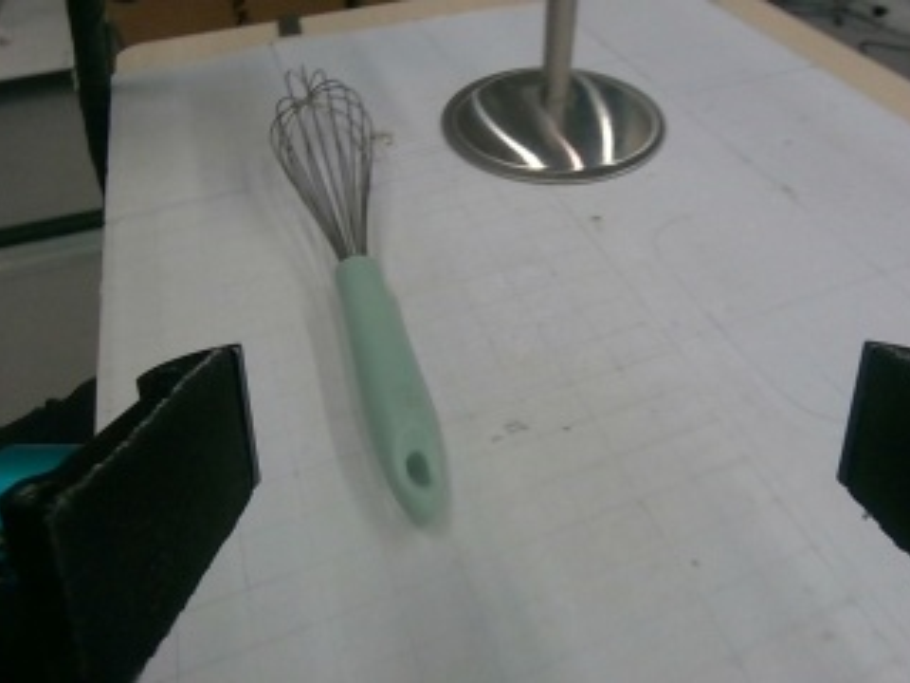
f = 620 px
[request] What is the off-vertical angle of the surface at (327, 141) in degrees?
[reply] 90 deg
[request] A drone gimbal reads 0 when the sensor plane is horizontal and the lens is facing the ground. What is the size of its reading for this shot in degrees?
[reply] 42 deg
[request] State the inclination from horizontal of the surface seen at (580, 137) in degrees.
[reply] 8 deg
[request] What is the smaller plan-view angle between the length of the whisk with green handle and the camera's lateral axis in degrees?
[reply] 77 deg
